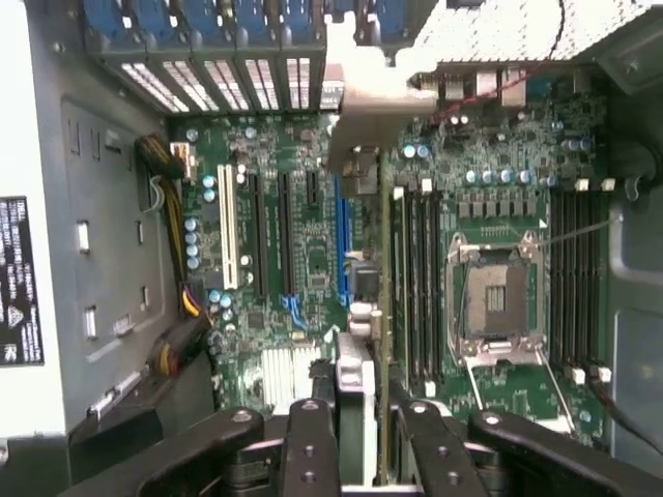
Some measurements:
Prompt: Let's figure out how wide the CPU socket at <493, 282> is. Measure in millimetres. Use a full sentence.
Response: From the image, the width of the CPU socket at <493, 282> is estimated at 77 mm.

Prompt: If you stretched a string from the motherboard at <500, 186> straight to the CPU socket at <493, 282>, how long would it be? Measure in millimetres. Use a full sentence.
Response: From the motherboard at <500, 186> to the CPU socket at <493, 282> it is 72 mm.

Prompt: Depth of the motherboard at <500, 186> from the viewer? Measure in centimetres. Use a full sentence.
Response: From the viewpoint of this photo, the motherboard at <500, 186> is 30.6 cm away.

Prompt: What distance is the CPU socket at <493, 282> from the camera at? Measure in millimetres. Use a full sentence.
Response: From the viewpoint of this photo, the CPU socket at <493, 282> is 308 mm away.

